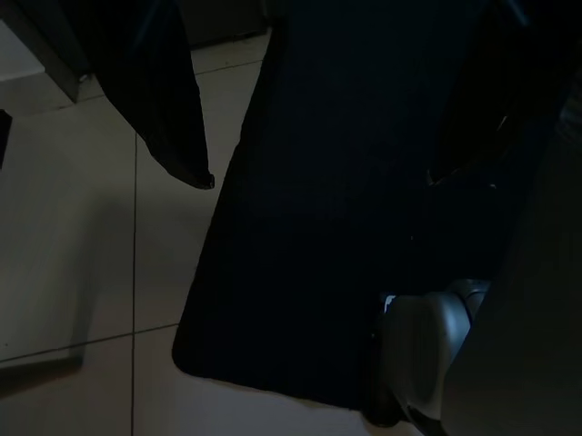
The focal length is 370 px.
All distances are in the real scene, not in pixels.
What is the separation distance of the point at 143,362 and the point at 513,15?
2.109ft

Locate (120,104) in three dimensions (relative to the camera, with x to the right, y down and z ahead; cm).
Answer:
(-3.5, -2.3, 7.6)

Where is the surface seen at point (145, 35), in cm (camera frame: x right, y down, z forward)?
(-2.7, -3.2, 6.7)

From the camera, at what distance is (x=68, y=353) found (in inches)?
23.28

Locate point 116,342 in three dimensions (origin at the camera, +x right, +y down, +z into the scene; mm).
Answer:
(-284, 211, 597)

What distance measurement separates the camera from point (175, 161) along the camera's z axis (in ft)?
0.297

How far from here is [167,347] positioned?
58.6cm

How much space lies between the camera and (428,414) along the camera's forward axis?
0.261 meters

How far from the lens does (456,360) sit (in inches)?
8.87

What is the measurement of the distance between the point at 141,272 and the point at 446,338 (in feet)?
1.793

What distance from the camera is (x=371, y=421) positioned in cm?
50.4

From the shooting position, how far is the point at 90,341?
1.963 ft

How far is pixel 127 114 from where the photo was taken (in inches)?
3.08

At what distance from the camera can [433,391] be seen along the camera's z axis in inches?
9.88
